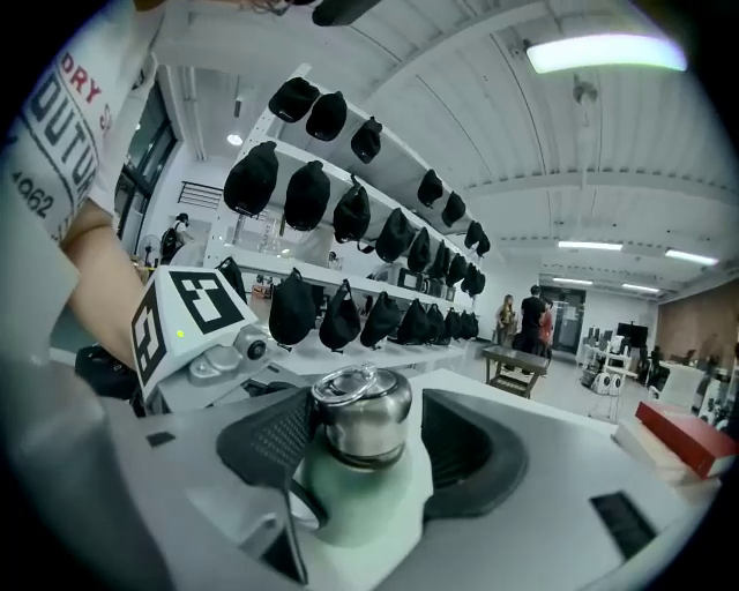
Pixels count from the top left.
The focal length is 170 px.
The point at (x=377, y=231) vs the steel lid at (x=361, y=419): is the first one nearer the camera?
No.
The point at (x=343, y=338) vs the point at (x=464, y=231): is the first one nearer the camera?
Yes.
The point at (x=493, y=171) vs the point at (x=473, y=327): is the first one nearer the camera?
No.
The point at (x=412, y=438) vs the point at (x=472, y=290): is the first one nearer the camera?
Yes.
What's the 3D distance the steel lid at (x=361, y=419) to the point at (x=493, y=171)? Measure in m. Just the number.
3.00
